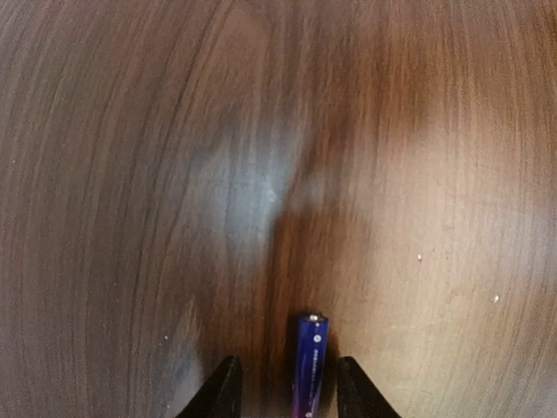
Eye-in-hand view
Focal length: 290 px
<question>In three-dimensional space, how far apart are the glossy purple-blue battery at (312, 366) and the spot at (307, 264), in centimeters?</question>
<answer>3.6 centimeters</answer>
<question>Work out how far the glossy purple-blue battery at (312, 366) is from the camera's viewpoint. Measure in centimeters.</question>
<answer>9.1 centimeters</answer>
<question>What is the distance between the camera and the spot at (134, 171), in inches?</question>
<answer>4.1 inches</answer>
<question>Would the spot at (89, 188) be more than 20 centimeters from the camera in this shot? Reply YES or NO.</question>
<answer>NO</answer>
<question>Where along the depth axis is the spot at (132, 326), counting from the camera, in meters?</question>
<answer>0.101 meters</answer>
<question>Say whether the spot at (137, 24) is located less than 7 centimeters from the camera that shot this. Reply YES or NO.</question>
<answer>NO</answer>
